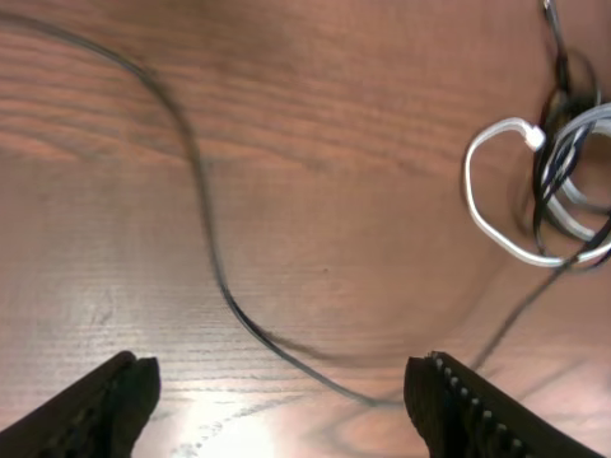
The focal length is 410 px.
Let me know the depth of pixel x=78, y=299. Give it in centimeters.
27

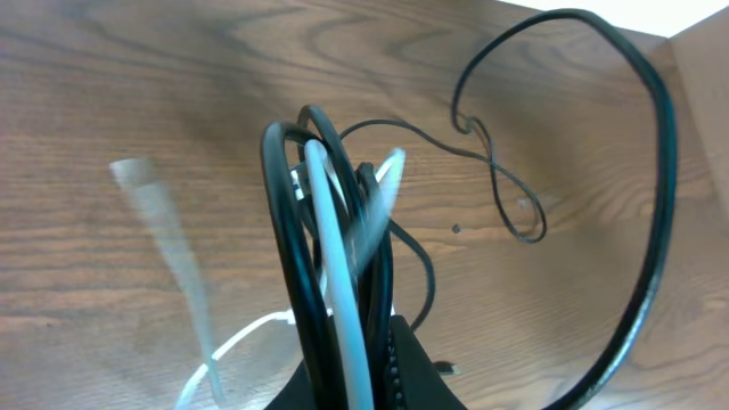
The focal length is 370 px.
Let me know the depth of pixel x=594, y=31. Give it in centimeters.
65

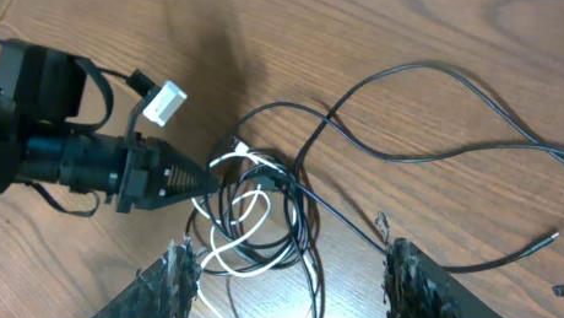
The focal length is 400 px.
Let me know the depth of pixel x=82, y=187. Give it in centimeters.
37

